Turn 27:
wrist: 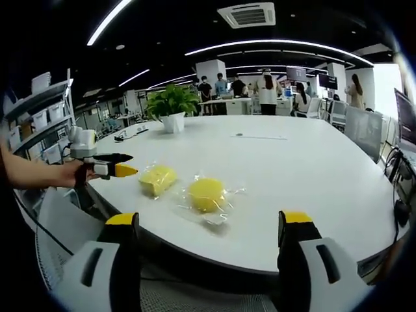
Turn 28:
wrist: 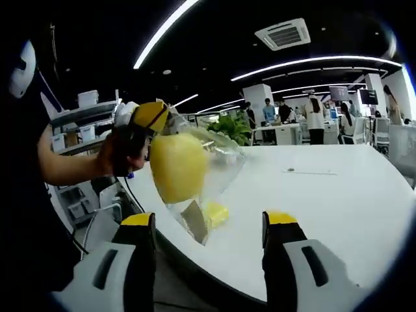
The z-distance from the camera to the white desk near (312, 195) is 0.353 meters.
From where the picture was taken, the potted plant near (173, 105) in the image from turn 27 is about 0.788 meters away.
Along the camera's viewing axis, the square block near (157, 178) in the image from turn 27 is 0.337 meters out.
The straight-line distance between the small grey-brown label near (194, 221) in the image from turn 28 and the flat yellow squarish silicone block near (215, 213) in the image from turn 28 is 0.253 meters.
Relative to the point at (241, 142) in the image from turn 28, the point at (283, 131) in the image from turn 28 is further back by 2.007 meters.
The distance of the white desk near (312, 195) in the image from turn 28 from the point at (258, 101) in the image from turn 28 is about 5.547 meters.
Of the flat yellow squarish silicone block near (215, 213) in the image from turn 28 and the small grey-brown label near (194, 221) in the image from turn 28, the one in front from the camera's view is the small grey-brown label.
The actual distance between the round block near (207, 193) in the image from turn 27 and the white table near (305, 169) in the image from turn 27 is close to 0.306 meters.
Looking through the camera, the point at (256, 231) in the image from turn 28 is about 0.296 meters away.
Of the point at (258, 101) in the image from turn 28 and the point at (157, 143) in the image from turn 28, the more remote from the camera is the point at (258, 101) in the image from turn 28.
